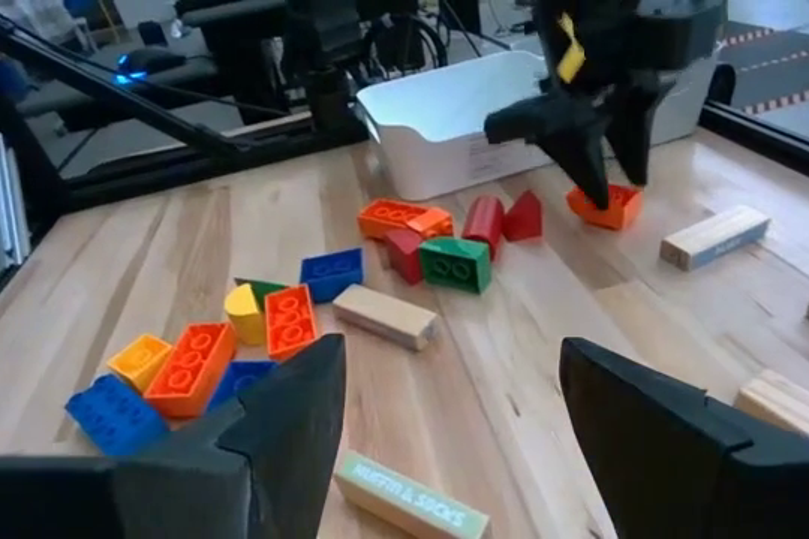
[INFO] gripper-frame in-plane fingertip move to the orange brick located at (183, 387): left: 15 cm, then down: 11 cm
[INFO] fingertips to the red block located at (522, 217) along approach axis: 29 cm
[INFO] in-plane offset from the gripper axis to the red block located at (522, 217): right: 8 cm, then down: 4 cm
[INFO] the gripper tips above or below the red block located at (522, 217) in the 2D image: below
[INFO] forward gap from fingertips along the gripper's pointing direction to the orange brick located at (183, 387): 15 cm
